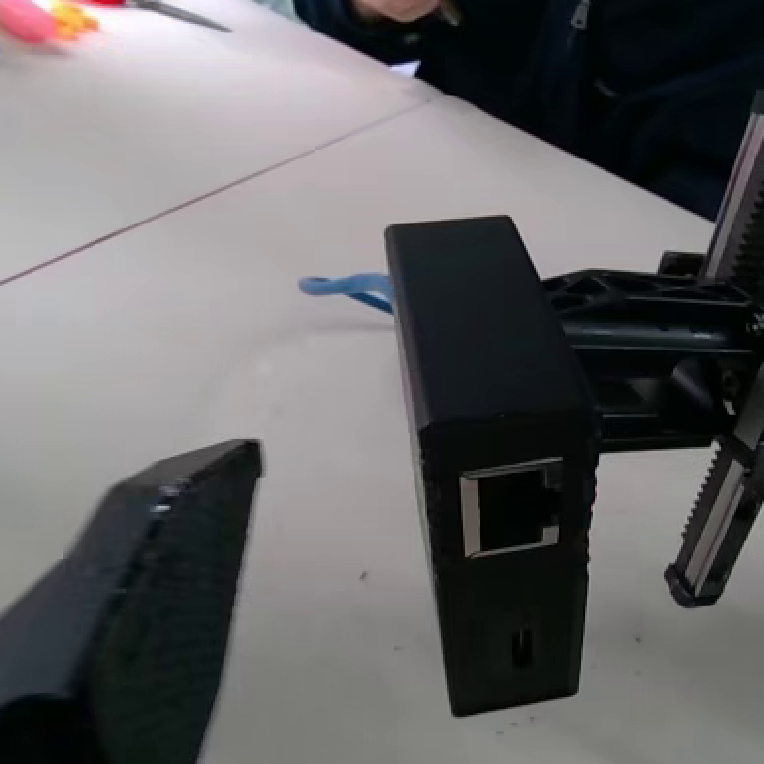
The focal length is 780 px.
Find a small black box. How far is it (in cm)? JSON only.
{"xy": [491, 382], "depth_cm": 10.3}
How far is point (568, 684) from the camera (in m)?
0.128
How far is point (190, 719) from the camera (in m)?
0.075
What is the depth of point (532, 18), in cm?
68.2
